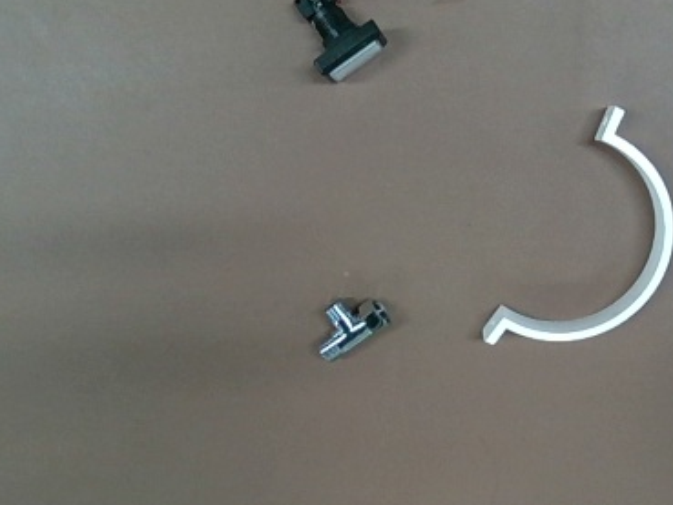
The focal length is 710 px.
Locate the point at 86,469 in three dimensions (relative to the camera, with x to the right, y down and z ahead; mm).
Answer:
(-207, 182, 613)

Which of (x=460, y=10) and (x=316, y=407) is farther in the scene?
(x=316, y=407)

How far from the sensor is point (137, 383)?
592mm

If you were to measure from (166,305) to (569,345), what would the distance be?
12.53 inches

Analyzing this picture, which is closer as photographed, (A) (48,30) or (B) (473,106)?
(B) (473,106)

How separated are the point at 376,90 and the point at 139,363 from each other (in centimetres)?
28.8

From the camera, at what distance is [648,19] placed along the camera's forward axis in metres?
0.481

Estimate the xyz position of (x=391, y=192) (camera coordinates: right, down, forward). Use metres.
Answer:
(0.042, -0.045, 0.532)

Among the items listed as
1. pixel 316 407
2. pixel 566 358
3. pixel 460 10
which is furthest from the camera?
pixel 316 407

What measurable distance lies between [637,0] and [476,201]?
181 millimetres

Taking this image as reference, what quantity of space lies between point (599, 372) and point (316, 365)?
0.224m

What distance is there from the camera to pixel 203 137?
1.784ft

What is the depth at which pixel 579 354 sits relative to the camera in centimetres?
53.5

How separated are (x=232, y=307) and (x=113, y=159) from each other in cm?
14.3

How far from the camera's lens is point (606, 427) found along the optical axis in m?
0.543

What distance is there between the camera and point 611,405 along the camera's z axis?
1.768ft

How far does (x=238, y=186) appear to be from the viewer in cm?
54.8

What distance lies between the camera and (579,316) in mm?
529

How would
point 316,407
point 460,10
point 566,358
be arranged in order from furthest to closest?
1. point 316,407
2. point 566,358
3. point 460,10

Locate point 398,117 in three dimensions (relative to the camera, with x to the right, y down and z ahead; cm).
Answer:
(4.7, -9.9, 52.1)

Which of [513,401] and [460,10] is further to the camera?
[513,401]

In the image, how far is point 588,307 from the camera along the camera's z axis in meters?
0.527

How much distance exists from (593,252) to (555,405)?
0.416 ft
